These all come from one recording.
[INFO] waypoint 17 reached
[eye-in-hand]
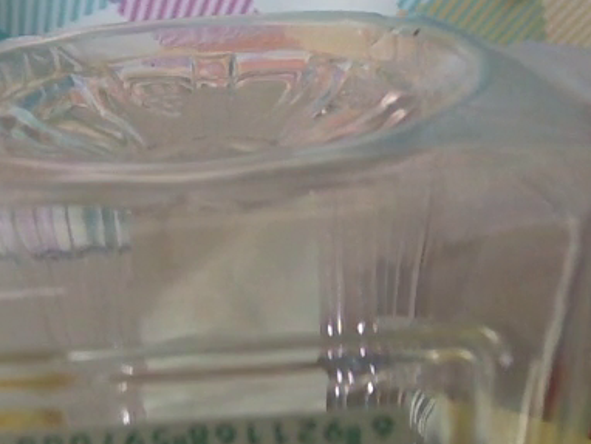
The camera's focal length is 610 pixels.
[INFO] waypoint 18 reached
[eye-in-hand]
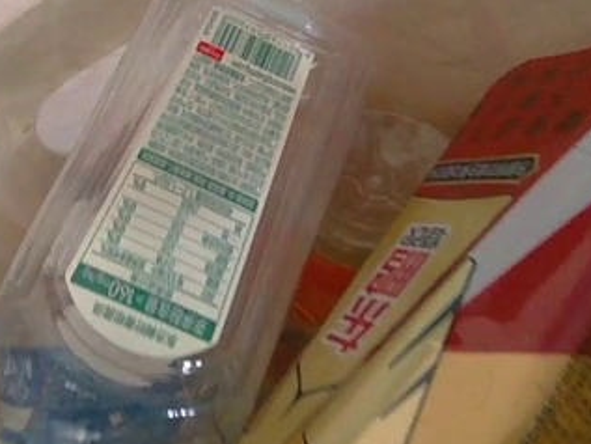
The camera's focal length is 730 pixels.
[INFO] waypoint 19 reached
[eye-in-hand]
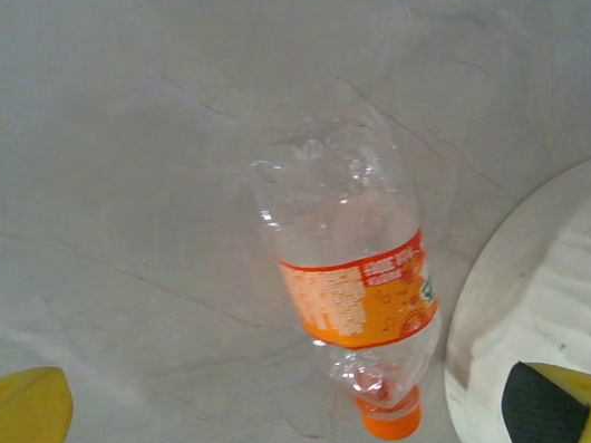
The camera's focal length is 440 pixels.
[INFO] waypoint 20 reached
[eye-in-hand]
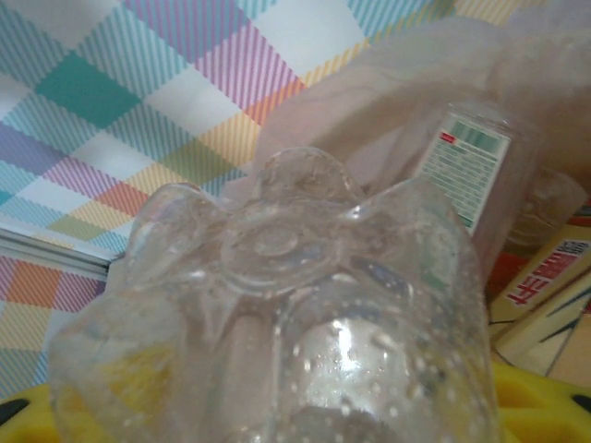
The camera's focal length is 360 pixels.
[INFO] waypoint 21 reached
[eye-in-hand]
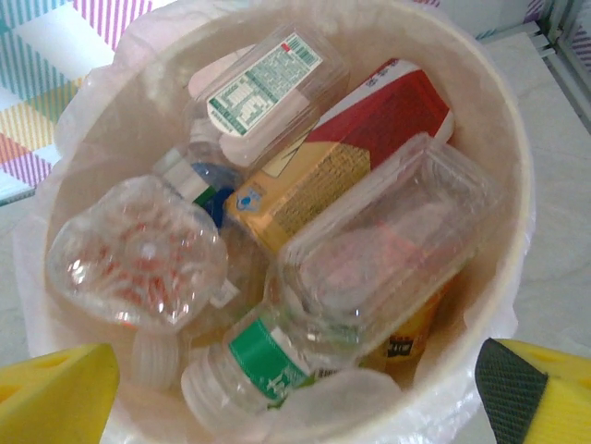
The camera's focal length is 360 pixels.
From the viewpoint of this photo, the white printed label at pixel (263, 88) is 9 in away.
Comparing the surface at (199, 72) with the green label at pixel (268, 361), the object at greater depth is the surface at (199, 72).
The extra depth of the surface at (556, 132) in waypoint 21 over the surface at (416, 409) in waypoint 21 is 13 in.
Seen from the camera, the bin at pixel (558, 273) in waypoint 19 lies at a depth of 7 in.
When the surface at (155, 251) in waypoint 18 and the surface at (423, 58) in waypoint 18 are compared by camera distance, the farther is the surface at (423, 58) in waypoint 18.
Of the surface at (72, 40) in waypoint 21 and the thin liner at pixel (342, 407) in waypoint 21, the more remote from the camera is the surface at (72, 40) in waypoint 21.
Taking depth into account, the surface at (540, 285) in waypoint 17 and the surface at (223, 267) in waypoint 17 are 3 in apart.
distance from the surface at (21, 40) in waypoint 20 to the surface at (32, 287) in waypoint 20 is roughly 23 in
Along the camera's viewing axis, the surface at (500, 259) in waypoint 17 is 6 in out.
